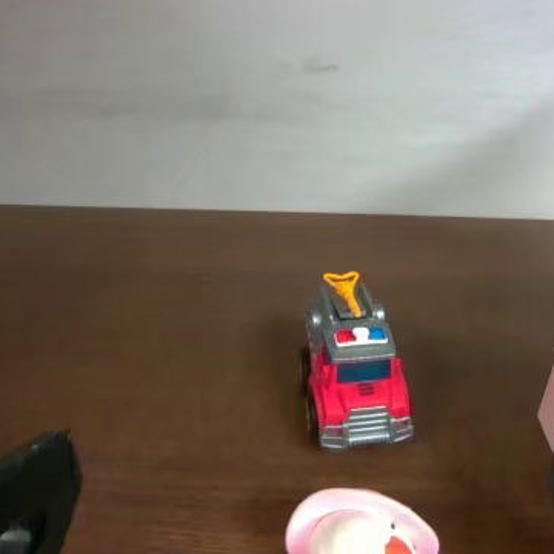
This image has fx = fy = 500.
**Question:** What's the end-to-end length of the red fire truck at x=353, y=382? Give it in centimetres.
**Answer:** Taking its longest dimension, the red fire truck at x=353, y=382 measures about 11.1 centimetres.

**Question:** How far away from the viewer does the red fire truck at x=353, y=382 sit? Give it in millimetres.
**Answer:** The z-distance from the camera to the red fire truck at x=353, y=382 is 297 millimetres.

